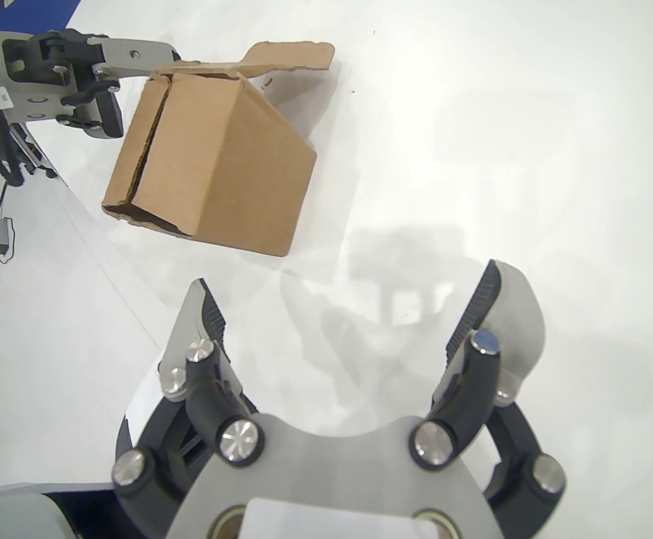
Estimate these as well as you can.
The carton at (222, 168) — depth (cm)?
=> 12 centimetres
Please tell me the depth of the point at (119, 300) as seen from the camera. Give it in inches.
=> 47 inches
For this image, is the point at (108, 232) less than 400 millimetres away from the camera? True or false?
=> true
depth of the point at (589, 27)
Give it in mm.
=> 134 millimetres
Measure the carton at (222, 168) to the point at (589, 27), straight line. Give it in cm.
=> 22 centimetres
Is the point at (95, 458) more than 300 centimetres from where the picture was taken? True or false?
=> false
